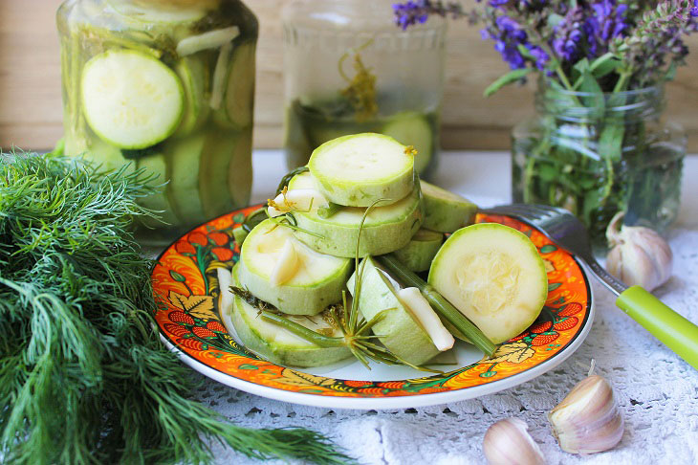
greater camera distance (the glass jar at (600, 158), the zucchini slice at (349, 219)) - The glass jar.
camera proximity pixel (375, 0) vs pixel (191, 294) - Pixel (191, 294).
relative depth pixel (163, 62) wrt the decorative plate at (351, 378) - 90 millimeters.
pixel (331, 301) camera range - 486 millimeters.
